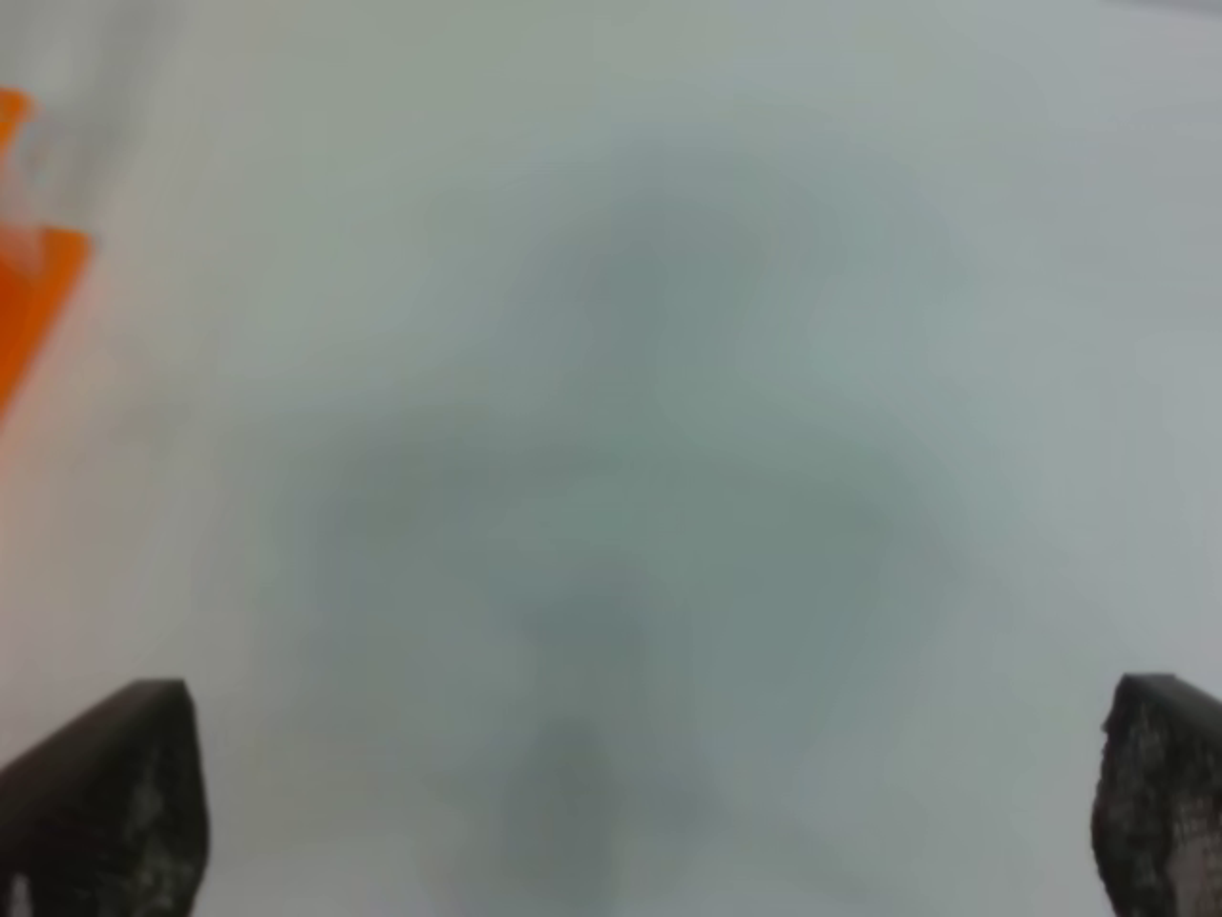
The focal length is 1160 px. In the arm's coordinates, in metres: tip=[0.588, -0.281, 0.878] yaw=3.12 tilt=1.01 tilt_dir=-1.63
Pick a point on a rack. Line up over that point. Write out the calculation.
Rack: pixel (29, 287)
Spot straight below the gripper: below the picture
Error right in the picture ~ -0.137 m
Error up in the picture ~ 0.162 m
Picture right, in the arm's axes = (cos(yaw), sin(yaw)) = (cos(3.12), sin(3.12)) = (-1.000, 0.022)
Picture up, in the arm's axes = (-sin(yaw), cos(yaw)) = (-0.022, -1.000)
Move = error right * picture right + error up * picture up = -0.137 * (-1.000, 0.022) + 0.162 * (-0.022, -1.000) = (0.133, -0.165) m
New position = tip + move = (0.588, -0.281) + (0.133, -0.165) = (0.721, -0.446) m
Distance to move = sqrt(0.133**2 + (-0.165)**2) = 0.212 m
Already lined up (within 0.02 m)? 0.212 >= 0.02, so no
